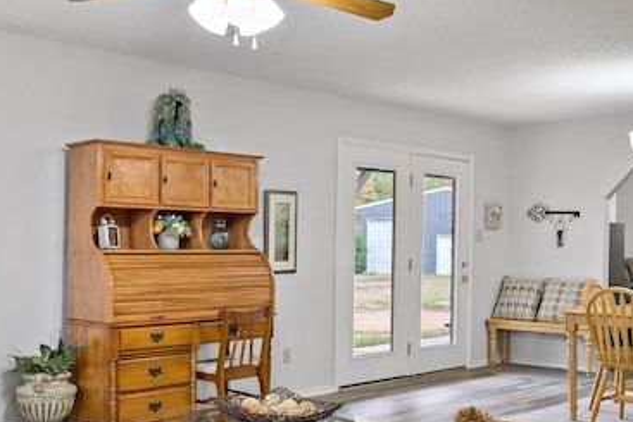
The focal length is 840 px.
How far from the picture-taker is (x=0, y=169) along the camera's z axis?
4.76 metres

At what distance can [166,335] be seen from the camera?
15.9ft

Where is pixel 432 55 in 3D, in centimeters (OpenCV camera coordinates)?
(73, -98, 543)

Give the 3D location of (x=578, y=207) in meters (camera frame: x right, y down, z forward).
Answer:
(2.48, -0.03, 8.12)

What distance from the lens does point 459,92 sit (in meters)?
6.70

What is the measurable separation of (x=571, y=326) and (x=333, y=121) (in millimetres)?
2421

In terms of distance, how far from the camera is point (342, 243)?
6.86m

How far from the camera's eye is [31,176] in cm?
490

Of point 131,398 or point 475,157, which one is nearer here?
point 131,398

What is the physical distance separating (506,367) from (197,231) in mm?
4042

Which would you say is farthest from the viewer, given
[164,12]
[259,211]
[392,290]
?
[392,290]

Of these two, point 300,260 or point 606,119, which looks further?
point 606,119

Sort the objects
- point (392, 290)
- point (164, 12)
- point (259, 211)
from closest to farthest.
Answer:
1. point (164, 12)
2. point (259, 211)
3. point (392, 290)

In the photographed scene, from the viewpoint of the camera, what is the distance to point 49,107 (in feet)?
16.4

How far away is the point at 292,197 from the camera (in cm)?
644

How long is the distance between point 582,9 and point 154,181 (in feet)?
8.34

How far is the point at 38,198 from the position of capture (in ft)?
16.2

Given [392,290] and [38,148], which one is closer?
[38,148]

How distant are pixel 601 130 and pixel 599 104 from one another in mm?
747

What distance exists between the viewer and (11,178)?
4808 mm

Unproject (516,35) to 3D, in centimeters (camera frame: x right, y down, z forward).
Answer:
(114, -100, 491)

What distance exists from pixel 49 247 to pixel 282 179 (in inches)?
78.4

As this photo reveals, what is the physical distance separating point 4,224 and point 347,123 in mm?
3066
